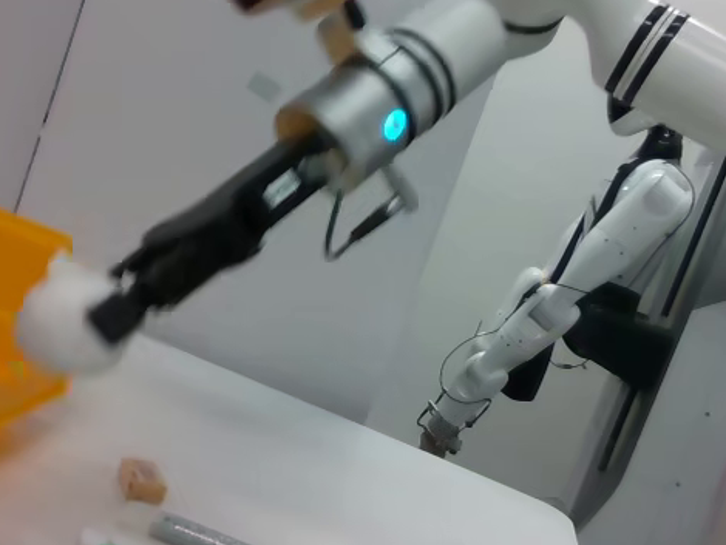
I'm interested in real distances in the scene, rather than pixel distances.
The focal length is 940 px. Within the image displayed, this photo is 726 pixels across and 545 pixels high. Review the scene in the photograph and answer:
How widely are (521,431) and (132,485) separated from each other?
1972mm

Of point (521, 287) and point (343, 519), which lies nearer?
point (343, 519)

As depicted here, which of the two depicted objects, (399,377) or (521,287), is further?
(399,377)

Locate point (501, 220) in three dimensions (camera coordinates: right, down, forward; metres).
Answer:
(0.366, -0.140, 2.523)

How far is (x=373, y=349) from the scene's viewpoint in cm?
89.8

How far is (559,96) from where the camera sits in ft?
8.120

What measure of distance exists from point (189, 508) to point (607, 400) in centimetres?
176.2

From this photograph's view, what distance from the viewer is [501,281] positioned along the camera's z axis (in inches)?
99.69

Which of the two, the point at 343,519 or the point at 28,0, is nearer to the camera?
the point at 343,519

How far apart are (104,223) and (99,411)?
0.987 feet

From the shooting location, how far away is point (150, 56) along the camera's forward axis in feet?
2.931

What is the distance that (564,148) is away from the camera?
2.481 metres

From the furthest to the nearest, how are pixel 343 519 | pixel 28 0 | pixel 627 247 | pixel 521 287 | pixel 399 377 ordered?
pixel 399 377, pixel 521 287, pixel 627 247, pixel 28 0, pixel 343 519

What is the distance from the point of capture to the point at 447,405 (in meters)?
2.118

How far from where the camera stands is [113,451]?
0.604 metres

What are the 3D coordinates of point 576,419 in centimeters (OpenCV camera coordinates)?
(52.0, 35.8, 235.6)

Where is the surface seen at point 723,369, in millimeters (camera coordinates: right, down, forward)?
(755, 203, 2049)

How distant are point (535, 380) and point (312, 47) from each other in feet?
4.383

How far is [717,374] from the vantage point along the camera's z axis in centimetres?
205.2

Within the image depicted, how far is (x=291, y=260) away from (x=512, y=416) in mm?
1653

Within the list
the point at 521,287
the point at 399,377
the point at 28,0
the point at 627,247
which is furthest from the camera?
the point at 399,377

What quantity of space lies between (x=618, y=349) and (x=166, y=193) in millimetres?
1408

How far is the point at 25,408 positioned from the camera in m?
0.539
